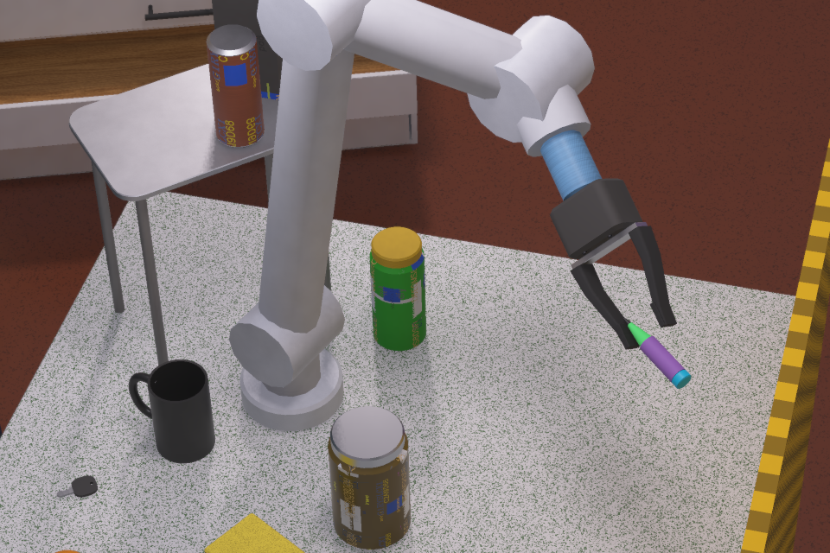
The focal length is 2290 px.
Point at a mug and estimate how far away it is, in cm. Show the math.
Pixel: (178, 409)
Edge pixels: (160, 363), (197, 460)
Span in pixels = √((197 − 160)² + (460 − 363)²) = 104 px
Actual span ≈ 11.7 cm
Depth = focal length × actual span / span in pixels = 2290 × 11.7 / 104 = 257.6 cm
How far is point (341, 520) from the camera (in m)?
2.450
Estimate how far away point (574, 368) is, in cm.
266.1
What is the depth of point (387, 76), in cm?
390.8
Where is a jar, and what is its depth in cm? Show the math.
Pixel: (369, 478)
Edge pixels: (330, 479), (409, 476)
Span in pixels = √((409 − 330)² + (479 − 476)²) = 79 px
Actual span ≈ 8.3 cm
Depth = focal length × actual span / span in pixels = 2290 × 8.3 / 79 = 240.6 cm
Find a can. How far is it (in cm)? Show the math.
Pixel: (235, 85)
Edge pixels: (229, 24), (242, 147)
Span in pixels = √((242 − 229)² + (147 − 24)²) = 124 px
Actual span ≈ 13.9 cm
Depth = focal length × actual span / span in pixels = 2290 × 13.9 / 124 = 256.7 cm
